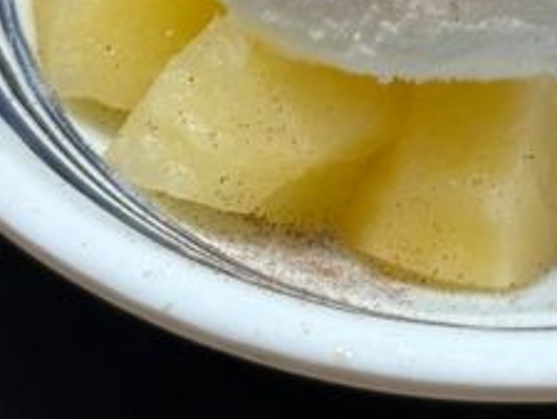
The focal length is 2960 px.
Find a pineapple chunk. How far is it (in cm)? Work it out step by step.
Position in the image: (256, 130)
Opposite edges: (120, 130), (394, 130)
Apparent span = 394 - 120 = 274 px
Actual span ≈ 2.5 cm
Distance = focal length × actual span / apparent span = 2960 × 2.5 / 274 = 27.0 cm
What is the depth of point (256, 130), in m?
0.268
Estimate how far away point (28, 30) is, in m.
0.281
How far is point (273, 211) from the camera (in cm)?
27.0
